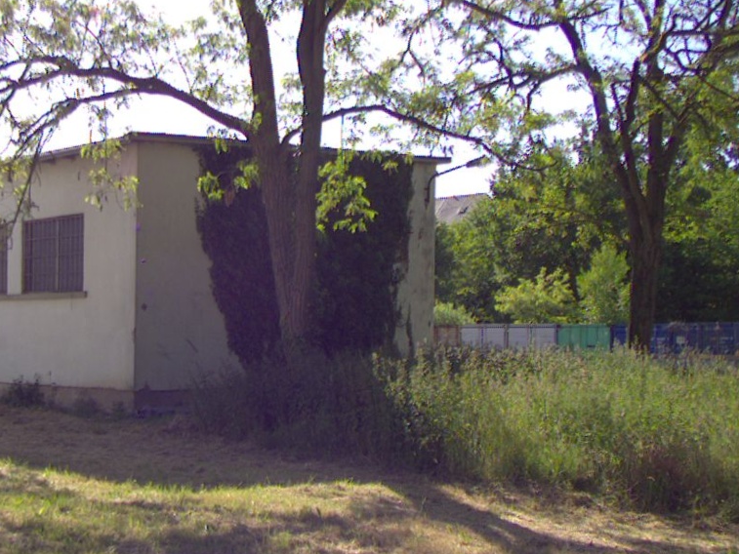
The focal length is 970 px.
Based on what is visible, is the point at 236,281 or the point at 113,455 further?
the point at 236,281

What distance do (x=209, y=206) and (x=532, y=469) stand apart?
845 centimetres

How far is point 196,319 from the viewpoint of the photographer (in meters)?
16.7

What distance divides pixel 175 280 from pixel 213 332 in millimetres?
1313

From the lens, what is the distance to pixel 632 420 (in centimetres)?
1055

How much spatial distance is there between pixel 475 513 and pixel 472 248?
233ft

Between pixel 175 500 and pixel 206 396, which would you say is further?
pixel 206 396

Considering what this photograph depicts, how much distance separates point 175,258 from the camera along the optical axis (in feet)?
53.3

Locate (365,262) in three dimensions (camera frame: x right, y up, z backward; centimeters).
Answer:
(-14, 28, -2091)

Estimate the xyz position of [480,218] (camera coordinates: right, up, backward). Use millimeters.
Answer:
(7216, 3765, -70265)

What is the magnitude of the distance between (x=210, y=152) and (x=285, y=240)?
122 inches

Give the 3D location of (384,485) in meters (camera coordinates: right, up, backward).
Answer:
(0.13, -2.01, -9.87)

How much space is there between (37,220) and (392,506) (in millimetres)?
11176

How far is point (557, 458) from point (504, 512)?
1.69 metres

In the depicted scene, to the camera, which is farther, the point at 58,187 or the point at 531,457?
the point at 58,187

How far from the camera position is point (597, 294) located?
177 ft

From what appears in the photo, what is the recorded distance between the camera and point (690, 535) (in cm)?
874

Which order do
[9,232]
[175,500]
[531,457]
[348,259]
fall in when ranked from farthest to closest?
[348,259] > [9,232] > [531,457] > [175,500]

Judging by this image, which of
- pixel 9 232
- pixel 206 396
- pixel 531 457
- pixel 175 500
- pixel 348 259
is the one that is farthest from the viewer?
pixel 348 259

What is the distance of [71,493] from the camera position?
801 centimetres

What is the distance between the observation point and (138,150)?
15.6 m

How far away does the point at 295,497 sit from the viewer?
26.8 feet

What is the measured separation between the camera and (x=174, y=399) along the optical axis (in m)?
16.1
